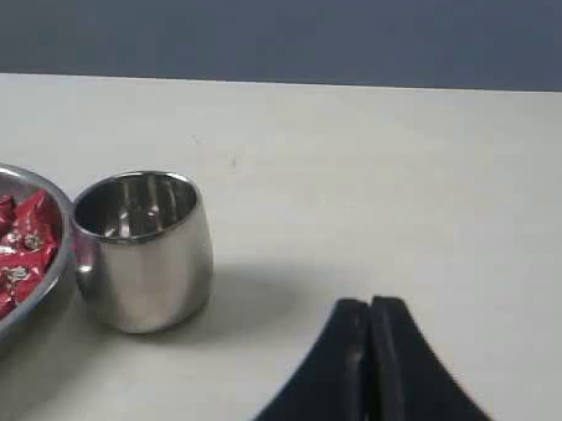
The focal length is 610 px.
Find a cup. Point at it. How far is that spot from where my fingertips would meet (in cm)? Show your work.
Where the fingertips would meet: pixel (369, 339), depth ≈ 12.0 cm
Cup: pixel (142, 255), depth ≈ 31.8 cm
Forward = object depth − fingertip depth = 31.8 − 12.0 = 19.8 cm
Right of the fingertips ≈ -11.9 cm
Down from the fingertips ≈ 0.9 cm
Straight-line distance = √(forward² + right² + down²) = √(19.8² + (-11.9)² + 0.9²) = 23.1 cm
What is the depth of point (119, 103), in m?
0.604
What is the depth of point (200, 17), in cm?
89.4
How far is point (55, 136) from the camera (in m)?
0.540
